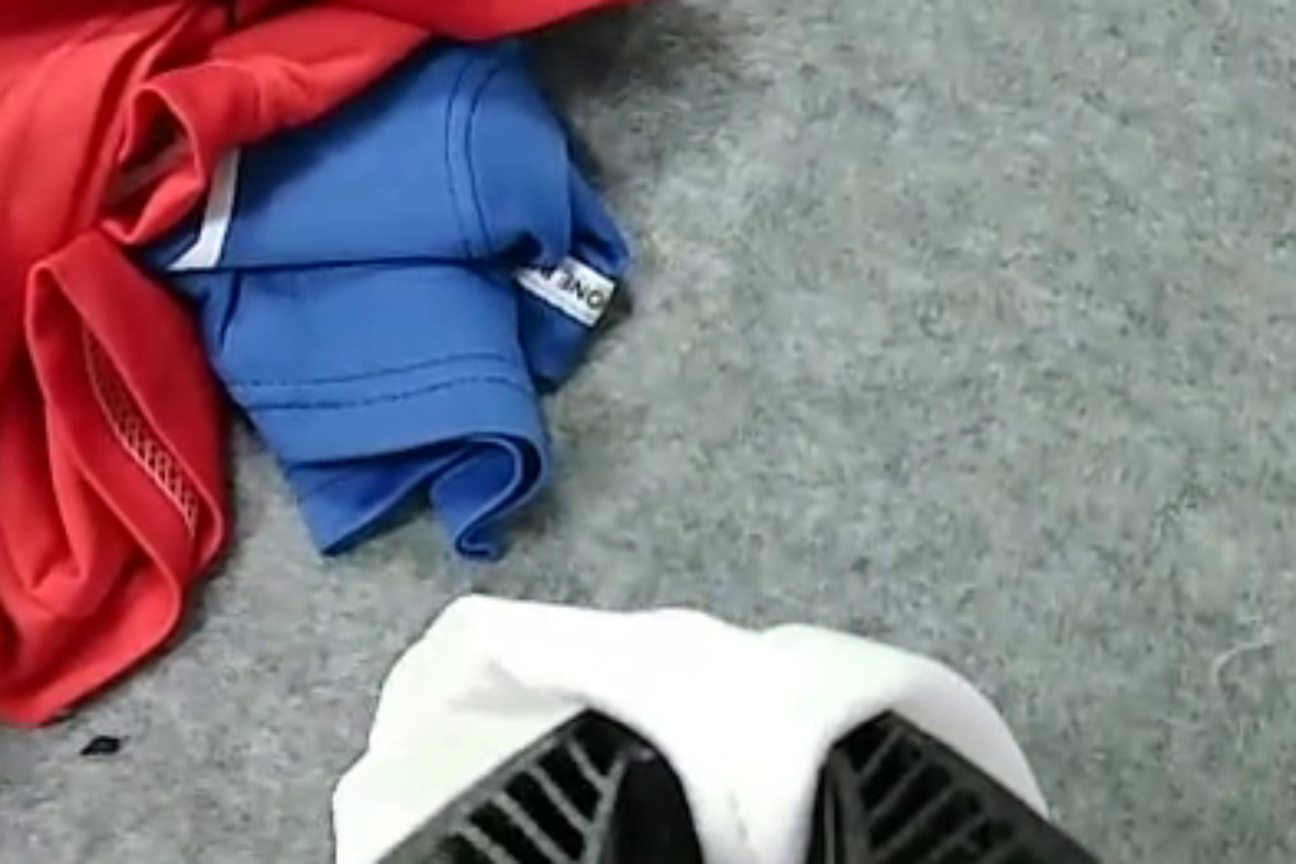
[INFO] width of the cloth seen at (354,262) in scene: 8.8cm.
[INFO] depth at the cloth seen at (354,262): 31.8cm.
